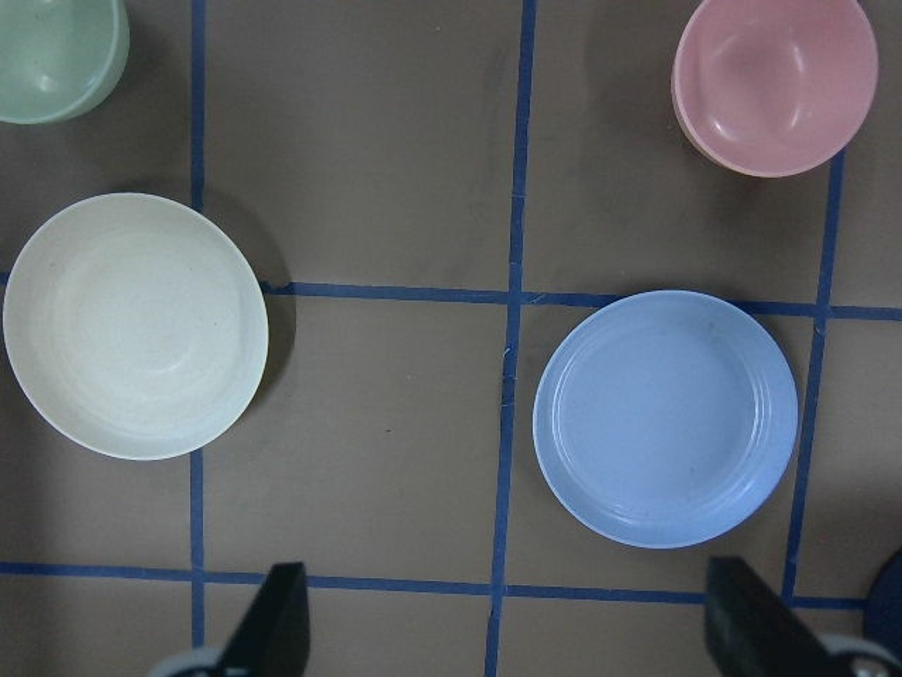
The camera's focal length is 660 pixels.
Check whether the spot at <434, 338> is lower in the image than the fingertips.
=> No.
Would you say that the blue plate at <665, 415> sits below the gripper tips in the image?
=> No.
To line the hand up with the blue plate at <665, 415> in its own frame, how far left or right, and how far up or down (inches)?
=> 6.1 in to the right and 1.7 in down.
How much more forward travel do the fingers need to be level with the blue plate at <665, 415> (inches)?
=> 14.0 in.
